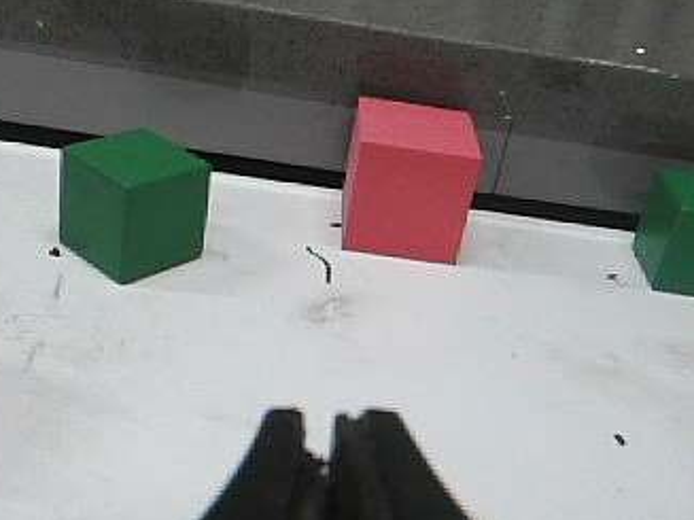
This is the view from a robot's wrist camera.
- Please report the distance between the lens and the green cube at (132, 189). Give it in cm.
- Roughly 44.1 cm from the viewpoint.
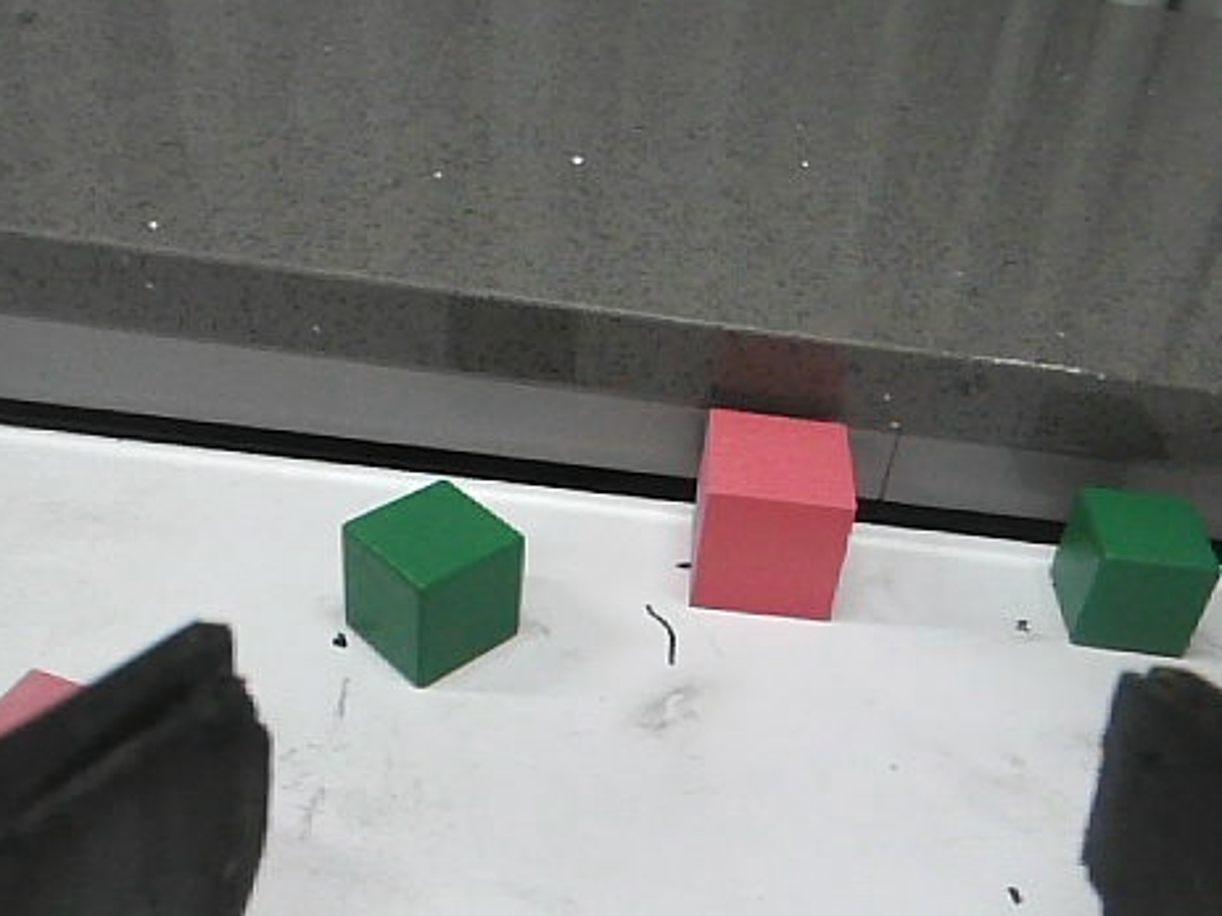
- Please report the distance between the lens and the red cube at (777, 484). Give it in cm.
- Roughly 51.0 cm from the viewpoint.
